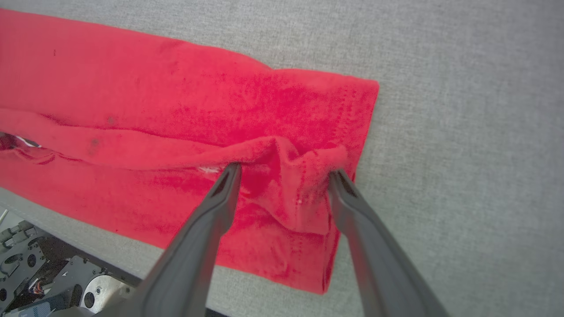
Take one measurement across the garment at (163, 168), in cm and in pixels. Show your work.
Actual size ≈ 13.8 cm
Endpoints: (148, 242), (190, 43)
Apparent size = √((190 − 148)² + (242 − 43)²) = 203 px
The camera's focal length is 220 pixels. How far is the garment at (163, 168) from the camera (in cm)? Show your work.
Depth = focal length × actual size ÷ apparent size = 220 × 13.8 ÷ 203 = 15.0 cm
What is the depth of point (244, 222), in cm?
13.3
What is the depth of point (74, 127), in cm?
15.0
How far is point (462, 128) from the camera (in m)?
0.12
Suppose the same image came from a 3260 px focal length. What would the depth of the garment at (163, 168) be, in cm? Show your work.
Depth = focal length × actual size ÷ apparent size = 3260 × 13.8 ÷ 203 = 221.6 cm
